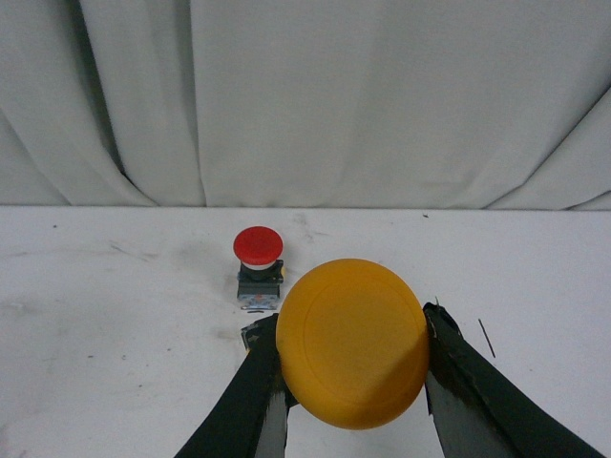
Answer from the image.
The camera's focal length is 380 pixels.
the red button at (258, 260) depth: 29.0 cm
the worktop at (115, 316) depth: 32.7 cm
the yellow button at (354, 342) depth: 8.4 cm
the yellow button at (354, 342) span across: 3.4 cm
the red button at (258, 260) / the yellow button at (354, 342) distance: 21.1 cm
